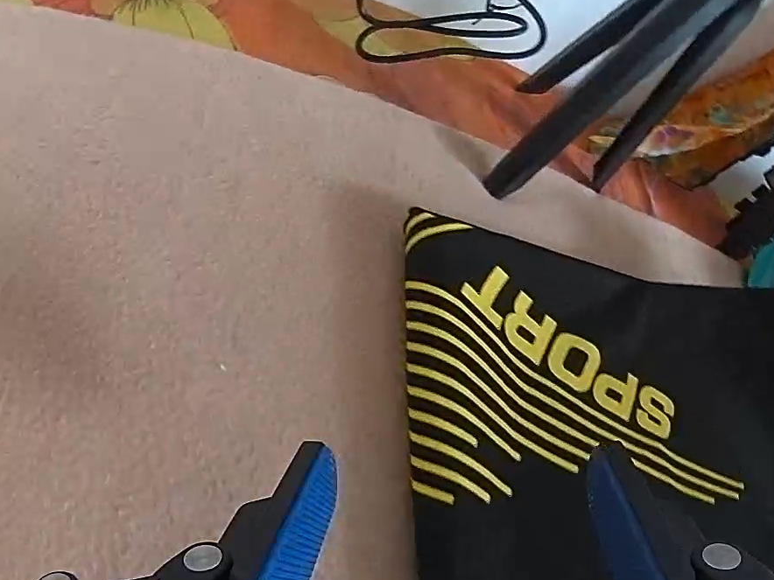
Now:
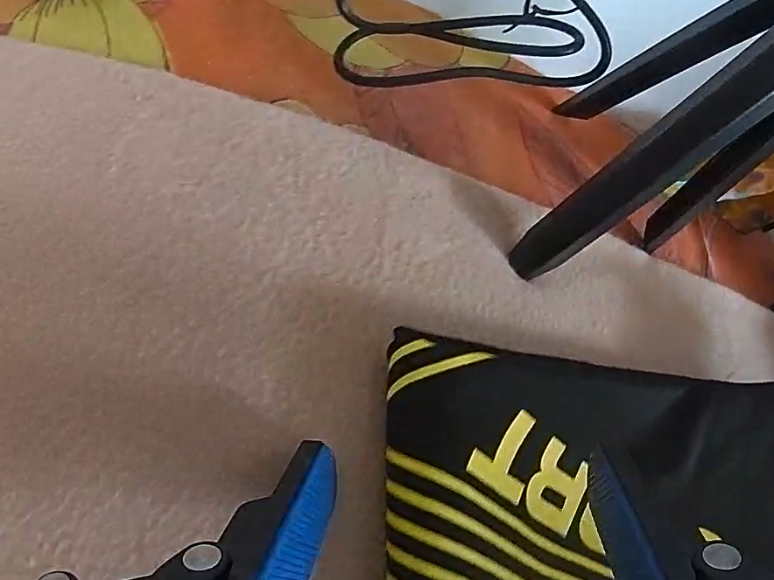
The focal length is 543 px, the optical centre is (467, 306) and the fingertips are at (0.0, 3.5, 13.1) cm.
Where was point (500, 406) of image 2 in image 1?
[484, 260]
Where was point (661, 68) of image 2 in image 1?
[587, 51]
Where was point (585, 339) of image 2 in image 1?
[545, 239]
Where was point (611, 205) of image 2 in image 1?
[555, 144]
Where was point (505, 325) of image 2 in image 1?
[485, 221]
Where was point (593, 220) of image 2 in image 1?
[543, 156]
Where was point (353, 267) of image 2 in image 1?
[374, 179]
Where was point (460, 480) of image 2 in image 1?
[458, 299]
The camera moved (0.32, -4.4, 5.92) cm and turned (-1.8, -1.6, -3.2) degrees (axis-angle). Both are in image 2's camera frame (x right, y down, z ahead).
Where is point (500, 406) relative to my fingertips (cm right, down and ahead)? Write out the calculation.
Match in image 1: (484, 260)
Lens distortion: small
Without the rotation = (484, 260) rotated by (1.8, 1.6, 3.2) degrees = (502, 244)
Disparity in y = 244 - 406 = -162 px
Pixels from centre = 244 - 306 = -62 px
Depth = (focal length * move down - pixels from centre * move ahead) / disparity = (543 * (-4.4) - (-62) * 5.92) / (-162) = (-2389.2 - (-367.04)) / (-162) = -2022.16 / (-162) = 12.5 cm
Right of the camera = (x - centre x) * depth / focal length = (500 - 467) * 12.5 / 543 = 0.8 cm
Down from the camera = (y - centre y) * depth / focal length = (406 - 306) * 12.5 / 543 = 2.3 cm
Offset = (right, down, depth) - fingertips = (0.8, 2.3, 12.5) - (0.0, 3.5, 13.1) = (0.8, -1.2, -0.6) cm
Between the fingers? maybe
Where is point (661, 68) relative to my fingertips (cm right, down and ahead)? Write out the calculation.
Match in image 1: (587, 51)
Lens distortion: too large to triangulate
Depth by eye ~ 19.1 cm
Right of the camera ~ 7.7 cm
Down from the camera ~ -9.5 cm
Offset = (right, down, depth) - fingertips = (7.7, -9.5, 19.1) - (0.0, 3.5, 13.1) = (7.7, -13.0, 6.0) cm
Between the fingers? no
